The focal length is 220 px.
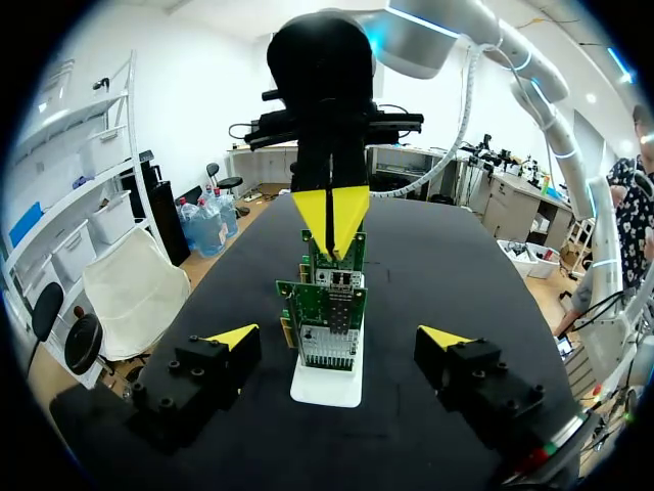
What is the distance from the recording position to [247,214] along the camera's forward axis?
2.365 meters

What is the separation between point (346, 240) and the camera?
0.408ft

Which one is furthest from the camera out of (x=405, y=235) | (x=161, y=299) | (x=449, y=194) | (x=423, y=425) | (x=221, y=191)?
(x=449, y=194)

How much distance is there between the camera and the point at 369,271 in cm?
39.2

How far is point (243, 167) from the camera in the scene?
2804 millimetres

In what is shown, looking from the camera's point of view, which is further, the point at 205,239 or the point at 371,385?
the point at 205,239

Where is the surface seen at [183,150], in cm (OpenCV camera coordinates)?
(-163.8, -105.8, 167.8)

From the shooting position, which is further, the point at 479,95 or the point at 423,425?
the point at 479,95

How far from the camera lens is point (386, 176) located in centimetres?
257.9

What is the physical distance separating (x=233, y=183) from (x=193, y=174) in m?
0.522

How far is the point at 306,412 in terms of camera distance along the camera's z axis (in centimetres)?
18.5

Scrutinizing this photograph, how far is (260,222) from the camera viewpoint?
0.547 metres

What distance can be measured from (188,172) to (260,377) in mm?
2459

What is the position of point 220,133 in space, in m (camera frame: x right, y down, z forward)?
(-1.499, -1.497, 2.168)

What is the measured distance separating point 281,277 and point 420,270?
0.262 metres

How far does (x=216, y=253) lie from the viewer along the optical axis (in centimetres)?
169.4

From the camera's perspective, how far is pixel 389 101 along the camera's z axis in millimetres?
2304

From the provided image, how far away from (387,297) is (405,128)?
0.862 ft

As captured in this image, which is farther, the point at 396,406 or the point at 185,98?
the point at 185,98

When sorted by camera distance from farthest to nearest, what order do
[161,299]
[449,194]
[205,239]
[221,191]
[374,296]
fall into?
[449,194] > [221,191] > [205,239] > [161,299] > [374,296]

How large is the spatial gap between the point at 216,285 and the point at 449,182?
290.1cm

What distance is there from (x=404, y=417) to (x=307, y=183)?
252 millimetres

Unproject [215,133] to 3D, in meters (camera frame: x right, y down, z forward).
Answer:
(-1.523, -1.457, 2.082)
